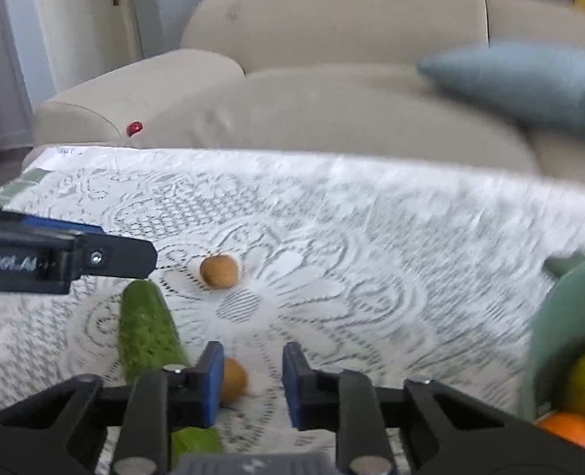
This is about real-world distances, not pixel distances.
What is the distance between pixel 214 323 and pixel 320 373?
6.72 inches

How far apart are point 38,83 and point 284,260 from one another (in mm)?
2349

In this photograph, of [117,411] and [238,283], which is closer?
[117,411]

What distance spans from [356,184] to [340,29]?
85.7 centimetres

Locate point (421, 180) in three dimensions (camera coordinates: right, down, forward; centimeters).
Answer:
(14.2, -6.3, 42.3)

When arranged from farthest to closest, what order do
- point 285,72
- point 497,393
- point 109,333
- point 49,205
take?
point 285,72 > point 49,205 > point 109,333 > point 497,393

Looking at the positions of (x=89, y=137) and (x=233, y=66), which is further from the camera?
(x=233, y=66)

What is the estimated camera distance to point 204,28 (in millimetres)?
1202

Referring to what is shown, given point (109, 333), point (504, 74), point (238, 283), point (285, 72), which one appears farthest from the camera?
point (285, 72)

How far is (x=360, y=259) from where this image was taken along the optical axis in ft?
1.03

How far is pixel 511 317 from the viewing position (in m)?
0.24

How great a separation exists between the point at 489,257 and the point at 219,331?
21.9cm

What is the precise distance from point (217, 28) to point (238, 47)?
0.10 m

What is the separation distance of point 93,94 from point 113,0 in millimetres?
2271

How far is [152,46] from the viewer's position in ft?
8.55

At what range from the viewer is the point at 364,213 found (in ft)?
1.22

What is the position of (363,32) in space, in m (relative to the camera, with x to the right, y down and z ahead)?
(0.216, -0.594, 1.052)

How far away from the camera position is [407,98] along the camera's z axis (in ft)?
2.16

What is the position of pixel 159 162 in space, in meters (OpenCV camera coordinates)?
(-0.185, -0.106, 0.536)

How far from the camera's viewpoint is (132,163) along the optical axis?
54.8 centimetres

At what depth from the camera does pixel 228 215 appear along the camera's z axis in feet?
1.28

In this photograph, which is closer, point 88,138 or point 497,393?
point 497,393

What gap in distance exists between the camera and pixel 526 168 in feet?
1.63
